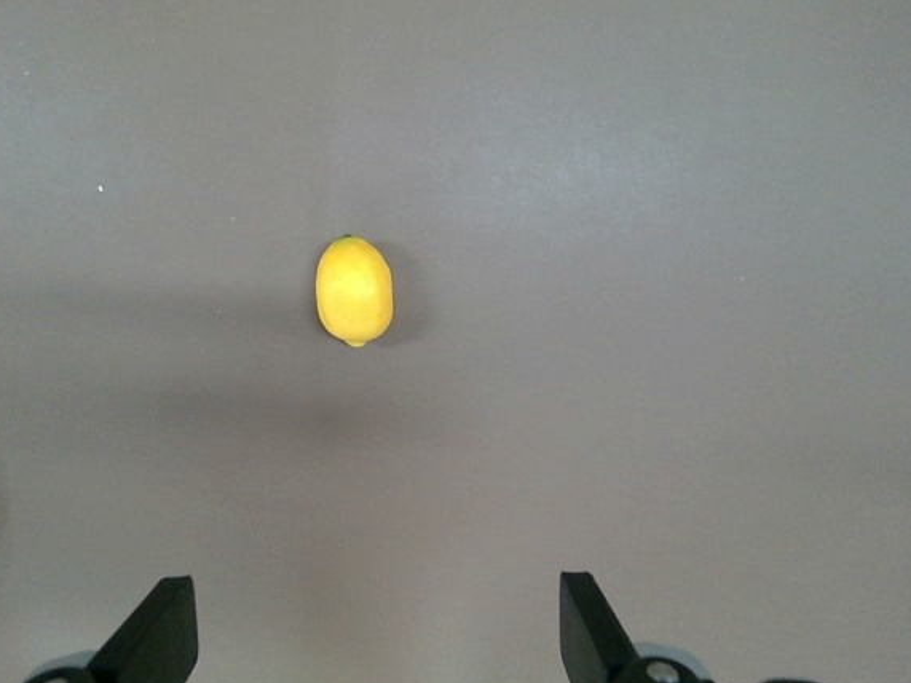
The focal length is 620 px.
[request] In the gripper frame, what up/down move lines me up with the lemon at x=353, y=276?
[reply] Move 3.4 in up.
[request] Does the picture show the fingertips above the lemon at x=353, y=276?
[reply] No.
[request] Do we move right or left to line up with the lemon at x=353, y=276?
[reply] Left, judging by the image.
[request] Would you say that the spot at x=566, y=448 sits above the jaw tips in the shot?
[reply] Yes.
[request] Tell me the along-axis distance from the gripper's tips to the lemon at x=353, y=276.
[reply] The lemon at x=353, y=276 is 13.3 in ahead.
